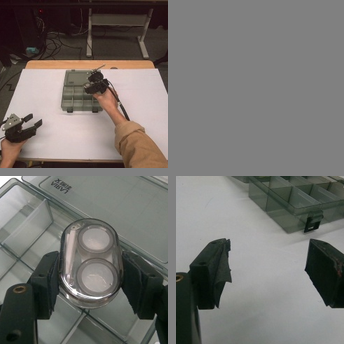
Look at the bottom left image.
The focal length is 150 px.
From this vantage point, how far off is the spot at pixel (155, 184)?
roughly 0.209 m
The spot at pixel (116, 227) is how far from the spot at pixel (87, 203)?
roughly 0.051 m
What's the distance from my viewpoint to the spot at pixel (148, 207)?
roughly 0.196 m
In three-dimensional space, how far apart are the spot at pixel (50, 242) and the spot at pixel (17, 200)?
roughly 0.064 m
Range to the spot at pixel (87, 203)?
roughly 0.197 m
What is the distance between the camera and the spot at pixel (17, 200)?
roughly 0.181 m
